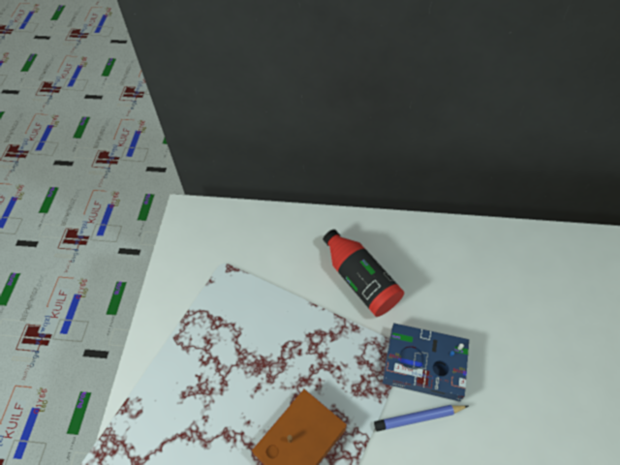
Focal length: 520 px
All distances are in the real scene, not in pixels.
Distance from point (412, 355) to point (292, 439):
0.226 m
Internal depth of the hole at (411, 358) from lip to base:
0.007 m
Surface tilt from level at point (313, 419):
0 degrees
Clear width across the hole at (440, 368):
0.025 m
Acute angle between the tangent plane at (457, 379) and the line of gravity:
90 degrees
